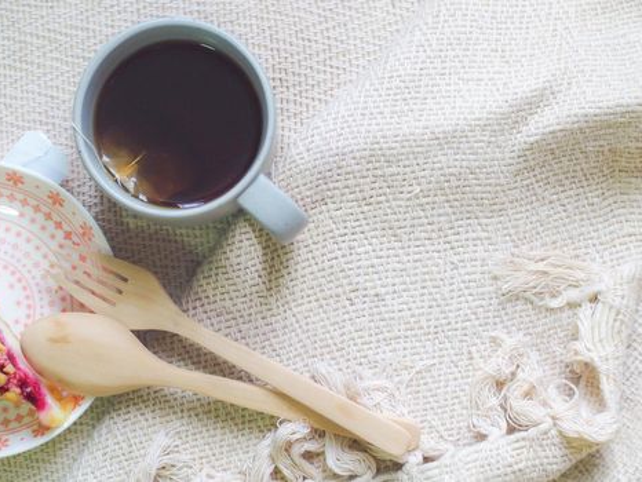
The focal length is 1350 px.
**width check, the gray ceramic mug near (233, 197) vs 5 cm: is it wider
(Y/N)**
Y.

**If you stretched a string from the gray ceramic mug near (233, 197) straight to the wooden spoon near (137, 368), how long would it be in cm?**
9.9 cm.

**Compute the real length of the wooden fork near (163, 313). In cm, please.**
19.2 cm.

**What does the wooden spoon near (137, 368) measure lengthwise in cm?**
19.3 cm.

